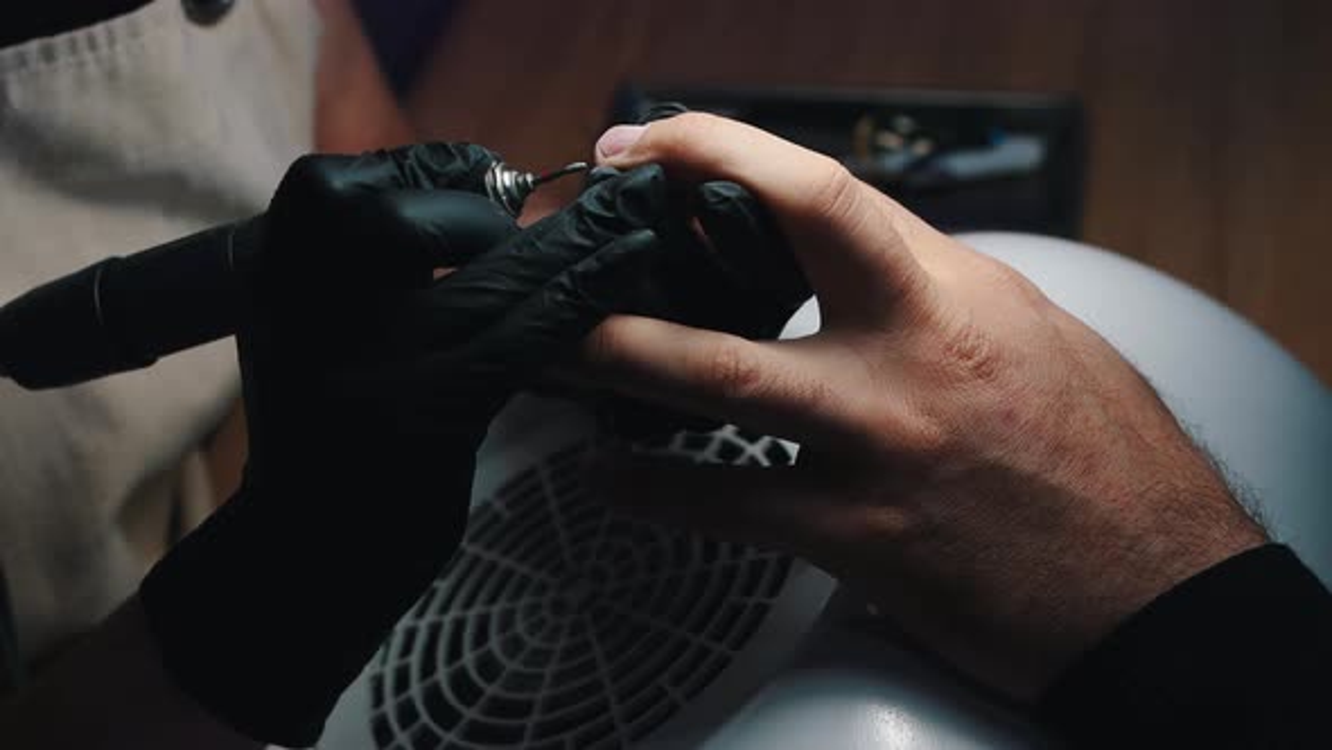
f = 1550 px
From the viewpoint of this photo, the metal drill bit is 0.416 metres away.
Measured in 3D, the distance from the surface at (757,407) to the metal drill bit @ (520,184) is 0.088 metres.
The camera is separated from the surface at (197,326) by 0.412 metres.
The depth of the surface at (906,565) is 0.414 metres.
